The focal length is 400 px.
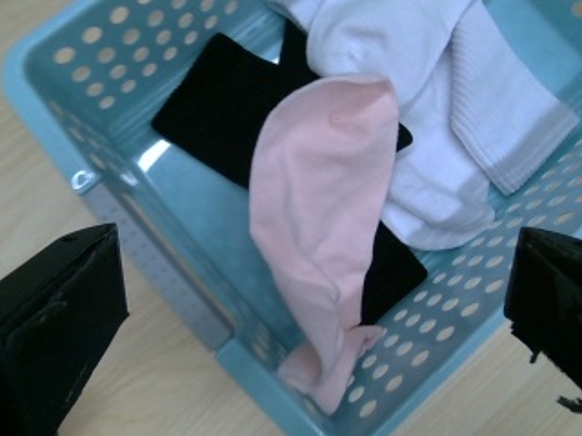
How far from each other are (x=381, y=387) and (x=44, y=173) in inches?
8.61

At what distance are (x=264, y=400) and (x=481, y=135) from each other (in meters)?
0.193

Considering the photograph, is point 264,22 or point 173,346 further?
point 264,22

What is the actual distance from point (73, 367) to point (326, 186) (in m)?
0.162

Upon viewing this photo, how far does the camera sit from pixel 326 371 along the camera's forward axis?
0.510ft

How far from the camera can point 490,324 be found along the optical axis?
15.5 cm

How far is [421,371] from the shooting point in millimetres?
158

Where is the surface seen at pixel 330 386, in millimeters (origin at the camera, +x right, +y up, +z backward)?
(16, -71, -166)

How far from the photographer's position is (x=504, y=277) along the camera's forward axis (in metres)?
0.173

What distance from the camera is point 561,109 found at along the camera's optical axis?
250mm

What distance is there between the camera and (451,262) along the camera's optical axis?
0.226 meters

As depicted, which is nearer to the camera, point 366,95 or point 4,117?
point 366,95

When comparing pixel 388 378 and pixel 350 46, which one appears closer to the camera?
pixel 388 378

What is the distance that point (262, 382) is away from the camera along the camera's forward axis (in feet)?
0.483

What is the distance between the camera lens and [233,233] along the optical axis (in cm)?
23.2

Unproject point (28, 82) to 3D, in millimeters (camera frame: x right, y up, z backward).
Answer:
(-105, 54, -153)

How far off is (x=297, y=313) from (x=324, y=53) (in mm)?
145

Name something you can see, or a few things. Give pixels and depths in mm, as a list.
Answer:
- white socks (448, 100): 246 mm
- pink sock (321, 209): 216 mm
- black sock (226, 109): 232 mm
- basket (39, 100): 152 mm
